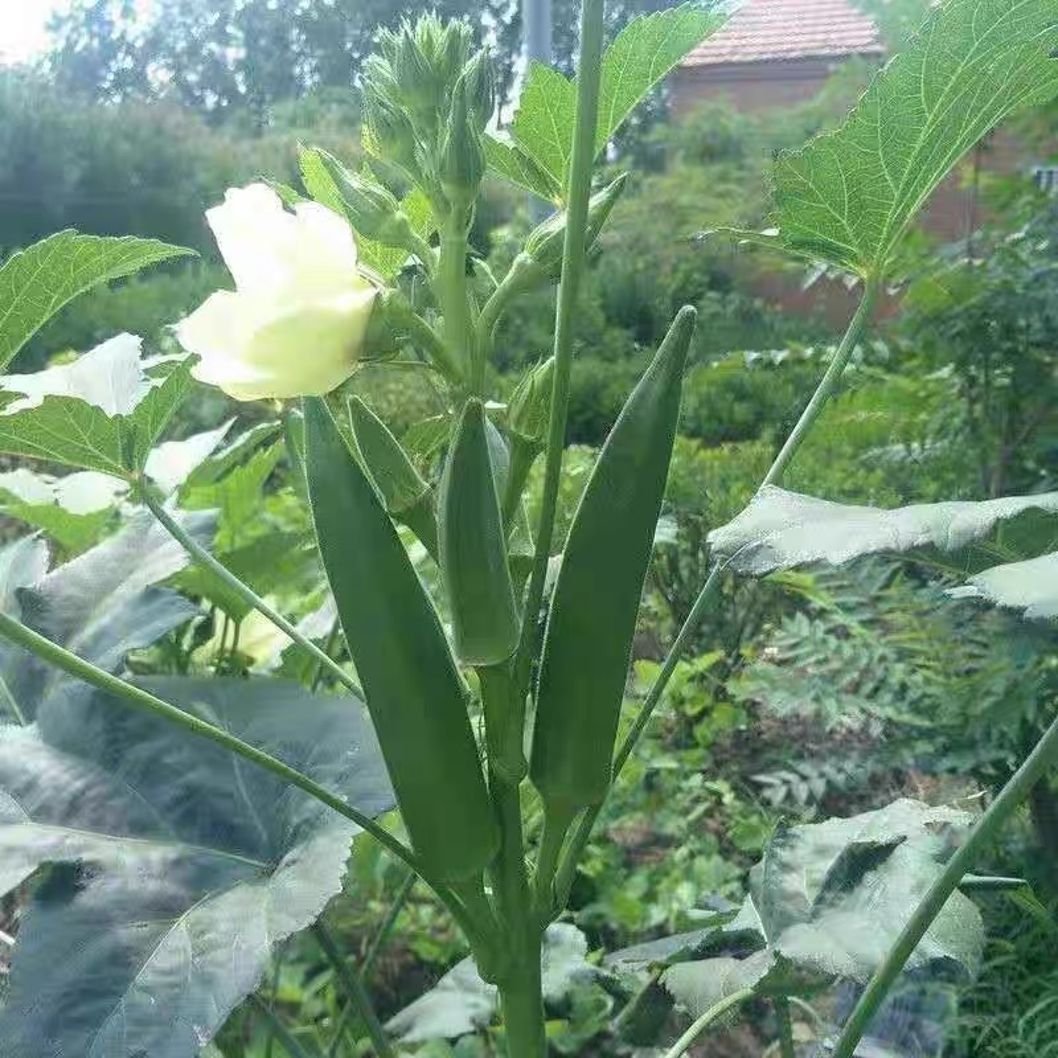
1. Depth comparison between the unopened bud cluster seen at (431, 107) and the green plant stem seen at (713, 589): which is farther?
the green plant stem
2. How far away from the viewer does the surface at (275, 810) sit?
approx. 59.2 cm
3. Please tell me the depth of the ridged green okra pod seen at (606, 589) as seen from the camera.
approx. 51.9 cm
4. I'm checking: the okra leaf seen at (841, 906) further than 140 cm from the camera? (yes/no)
no
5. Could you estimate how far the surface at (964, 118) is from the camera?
approx. 52.3 cm
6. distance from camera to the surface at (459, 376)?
approx. 49.7 cm
